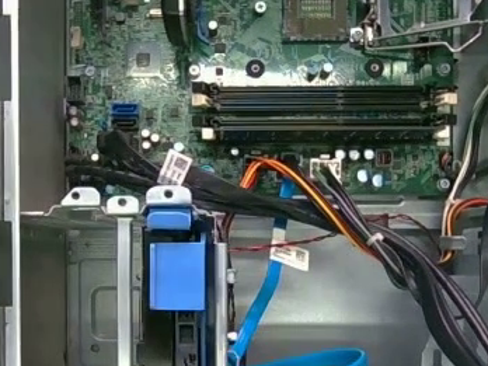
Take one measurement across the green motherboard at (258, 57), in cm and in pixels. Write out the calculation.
Physical span ≈ 24.3 cm
Endpoints: (69, 57), (452, 57)
Apparent span = 452 - 69 = 383 px
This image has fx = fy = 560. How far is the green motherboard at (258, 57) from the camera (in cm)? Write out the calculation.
Distance = focal length × physical span / apparent span = 560 × 24.3 / 383 = 35.5 cm
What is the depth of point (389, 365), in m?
0.371
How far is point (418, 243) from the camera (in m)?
0.362
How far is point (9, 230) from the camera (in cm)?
20.7
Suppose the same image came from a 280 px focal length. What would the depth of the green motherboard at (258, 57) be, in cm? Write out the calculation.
Distance = focal length × physical span / apparent span = 280 × 24.3 / 383 = 17.8 cm
